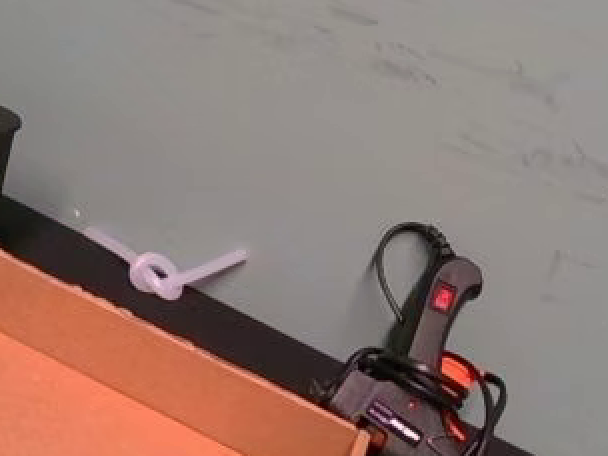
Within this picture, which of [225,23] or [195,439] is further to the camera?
[225,23]

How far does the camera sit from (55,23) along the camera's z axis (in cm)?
43.2

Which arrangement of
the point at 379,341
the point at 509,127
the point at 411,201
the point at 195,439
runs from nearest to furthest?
the point at 195,439
the point at 509,127
the point at 411,201
the point at 379,341

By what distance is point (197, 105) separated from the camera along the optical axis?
419 mm

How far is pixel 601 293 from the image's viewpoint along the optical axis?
0.38m

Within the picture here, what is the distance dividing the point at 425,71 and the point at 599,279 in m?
0.13

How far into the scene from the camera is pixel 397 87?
0.38m

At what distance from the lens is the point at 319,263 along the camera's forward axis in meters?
0.43

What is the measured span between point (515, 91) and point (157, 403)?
21.7 centimetres

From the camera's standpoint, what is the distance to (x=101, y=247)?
46.2 cm

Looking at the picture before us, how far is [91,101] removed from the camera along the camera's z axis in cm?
44.0

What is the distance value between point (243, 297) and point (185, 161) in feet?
0.27

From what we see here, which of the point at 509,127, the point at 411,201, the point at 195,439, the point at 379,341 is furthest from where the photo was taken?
the point at 379,341

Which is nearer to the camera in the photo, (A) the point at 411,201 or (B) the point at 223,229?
(A) the point at 411,201

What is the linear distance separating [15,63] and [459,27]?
0.25 metres

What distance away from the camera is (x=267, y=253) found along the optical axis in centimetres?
43.4

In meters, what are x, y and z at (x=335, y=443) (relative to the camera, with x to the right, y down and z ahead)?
(0.013, 0.092, 0.333)

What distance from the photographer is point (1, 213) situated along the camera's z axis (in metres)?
0.46

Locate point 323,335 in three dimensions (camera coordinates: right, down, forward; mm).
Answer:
(11, 60, 440)

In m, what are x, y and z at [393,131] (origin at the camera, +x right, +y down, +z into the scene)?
(0.044, -0.047, 0.389)

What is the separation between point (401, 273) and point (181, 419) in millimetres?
137

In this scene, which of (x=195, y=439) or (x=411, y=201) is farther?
(x=411, y=201)

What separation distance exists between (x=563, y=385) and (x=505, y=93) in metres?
0.16
